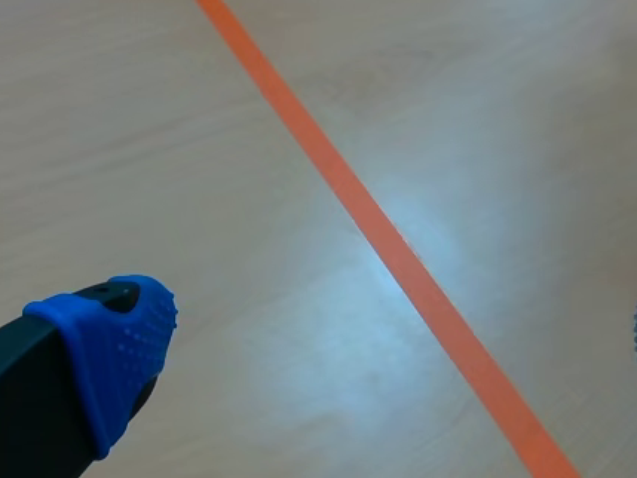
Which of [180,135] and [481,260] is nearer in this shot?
[481,260]

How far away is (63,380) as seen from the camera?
0.280ft

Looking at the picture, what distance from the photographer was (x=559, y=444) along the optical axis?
275 millimetres

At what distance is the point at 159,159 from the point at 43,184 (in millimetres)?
74

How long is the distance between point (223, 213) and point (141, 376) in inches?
10.61

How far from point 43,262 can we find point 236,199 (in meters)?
0.118

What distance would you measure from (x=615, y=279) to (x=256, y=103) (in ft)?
0.861

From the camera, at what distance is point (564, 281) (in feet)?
1.071

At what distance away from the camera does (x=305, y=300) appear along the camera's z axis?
1.080 feet

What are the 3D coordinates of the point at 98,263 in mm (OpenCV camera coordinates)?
(-128, 15, 350)

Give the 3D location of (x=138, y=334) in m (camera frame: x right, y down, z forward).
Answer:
(-0.030, 0.016, 0.099)

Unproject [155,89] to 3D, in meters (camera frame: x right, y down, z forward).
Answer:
(-0.115, -0.106, 0.431)

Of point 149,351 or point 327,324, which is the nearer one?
point 149,351

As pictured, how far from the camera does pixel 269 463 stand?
27.9cm

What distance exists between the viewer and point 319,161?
0.386 m

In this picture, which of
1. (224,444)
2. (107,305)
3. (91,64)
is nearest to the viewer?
(107,305)

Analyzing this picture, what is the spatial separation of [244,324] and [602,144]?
263 millimetres

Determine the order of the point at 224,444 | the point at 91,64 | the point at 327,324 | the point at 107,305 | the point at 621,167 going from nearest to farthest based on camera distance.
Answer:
the point at 107,305 → the point at 224,444 → the point at 327,324 → the point at 621,167 → the point at 91,64

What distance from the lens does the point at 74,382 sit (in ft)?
0.288

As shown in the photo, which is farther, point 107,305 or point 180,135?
point 180,135

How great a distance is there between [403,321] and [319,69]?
8.30 inches

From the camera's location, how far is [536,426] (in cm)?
28.1

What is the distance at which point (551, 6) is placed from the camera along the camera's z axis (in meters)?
0.466
